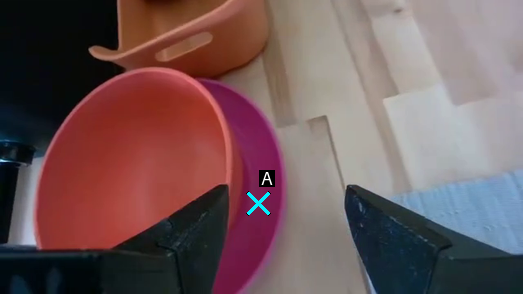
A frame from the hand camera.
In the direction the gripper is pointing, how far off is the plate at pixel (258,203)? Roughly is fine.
I'd say 7 centimeters.
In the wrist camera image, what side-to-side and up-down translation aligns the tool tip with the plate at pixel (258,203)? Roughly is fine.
Just 1 centimeter to the left and 5 centimeters down.
